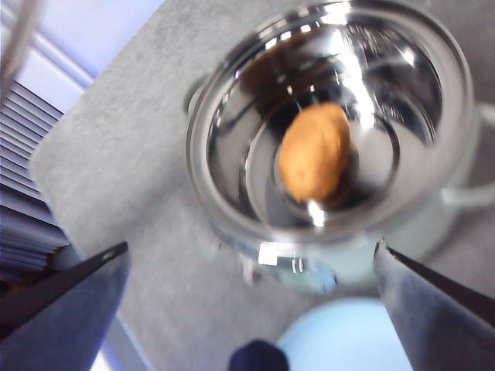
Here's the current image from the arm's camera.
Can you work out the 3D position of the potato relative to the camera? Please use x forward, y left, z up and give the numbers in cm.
[30.4, -5.2, 2.8]
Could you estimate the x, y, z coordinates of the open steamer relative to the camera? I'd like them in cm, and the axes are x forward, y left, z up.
[27.4, 1.6, -3.2]
